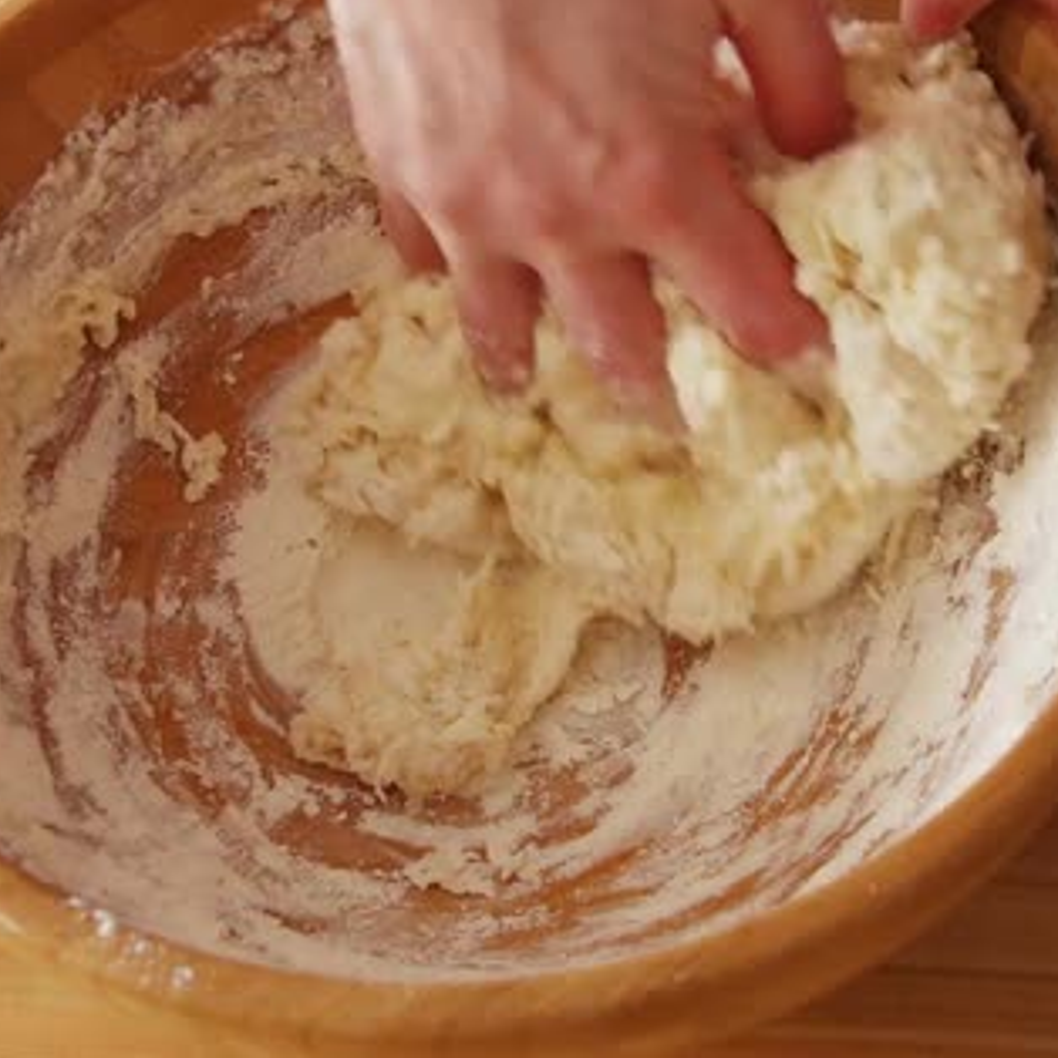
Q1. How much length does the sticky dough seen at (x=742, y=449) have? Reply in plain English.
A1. The estimated length of the sticky dough seen at (x=742, y=449) is 18.0 centimeters.

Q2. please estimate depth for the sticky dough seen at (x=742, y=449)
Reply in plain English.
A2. The sticky dough seen at (x=742, y=449) appears at a camera distance of 57.8 centimeters.

